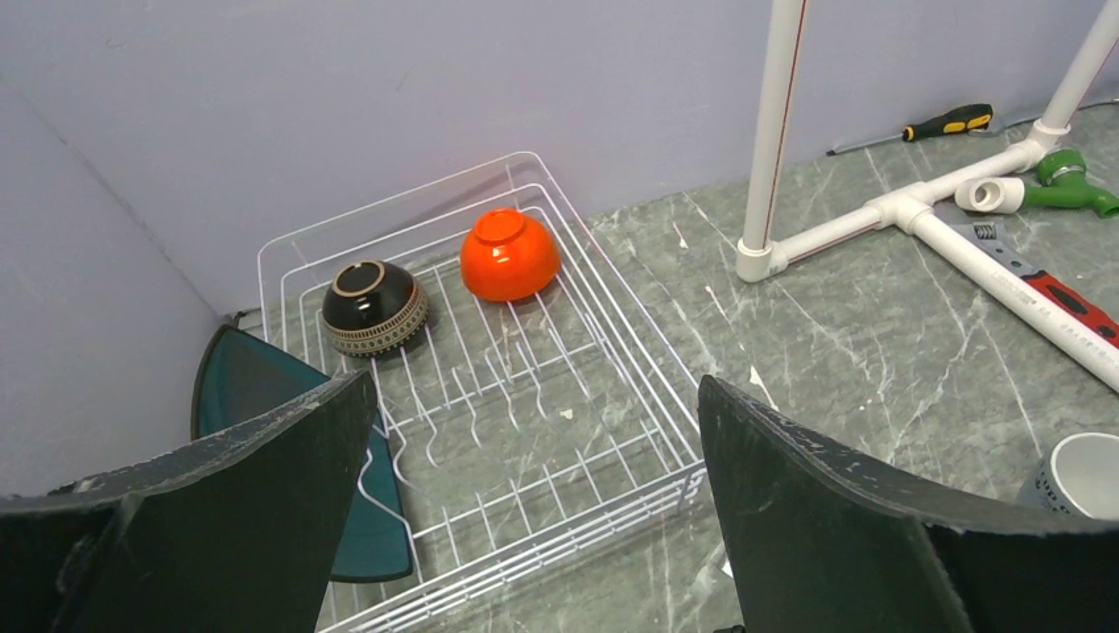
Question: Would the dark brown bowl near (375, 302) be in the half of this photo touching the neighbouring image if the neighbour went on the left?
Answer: Yes

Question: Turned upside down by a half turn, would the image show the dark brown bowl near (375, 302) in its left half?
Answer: No

